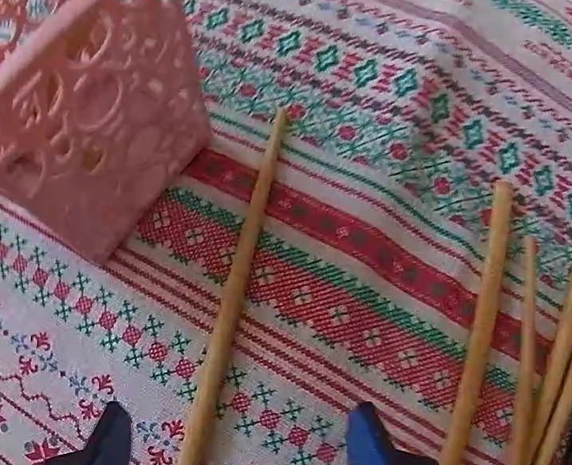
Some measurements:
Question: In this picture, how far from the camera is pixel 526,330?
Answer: 0.174 metres.

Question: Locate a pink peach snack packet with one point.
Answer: This image doesn't seem to have a pink peach snack packet in it.

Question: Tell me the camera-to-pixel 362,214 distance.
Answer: 0.191 metres.

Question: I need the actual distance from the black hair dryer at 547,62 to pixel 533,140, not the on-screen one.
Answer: I can't answer that: there isn't a black hair dryer in the photo.

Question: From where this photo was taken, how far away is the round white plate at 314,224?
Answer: I can't tell, because I don't see any round white plate.

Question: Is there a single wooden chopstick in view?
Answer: Yes.

